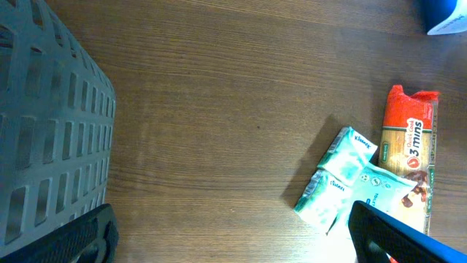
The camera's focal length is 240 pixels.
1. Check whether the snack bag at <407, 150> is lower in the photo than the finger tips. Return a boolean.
False
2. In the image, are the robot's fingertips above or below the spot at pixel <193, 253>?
Above
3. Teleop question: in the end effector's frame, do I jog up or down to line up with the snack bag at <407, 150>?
Down
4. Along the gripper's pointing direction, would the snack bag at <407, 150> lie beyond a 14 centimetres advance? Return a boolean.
True
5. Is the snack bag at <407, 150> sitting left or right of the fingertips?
right
